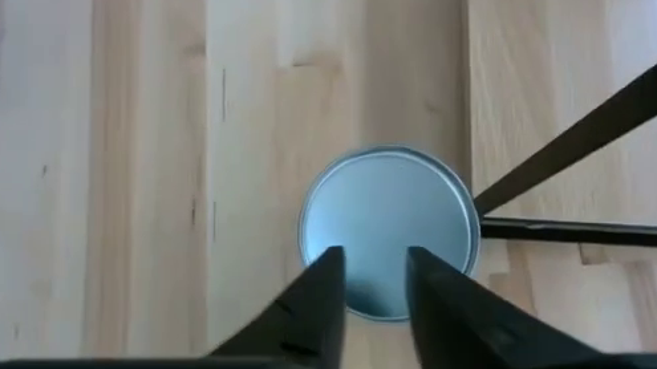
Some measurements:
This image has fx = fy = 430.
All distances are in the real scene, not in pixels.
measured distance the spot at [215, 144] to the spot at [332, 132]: 73 millimetres.
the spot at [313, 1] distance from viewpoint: 299 millimetres.
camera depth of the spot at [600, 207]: 210 millimetres.
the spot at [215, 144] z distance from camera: 272 millimetres.
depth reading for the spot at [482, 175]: 217 millimetres.
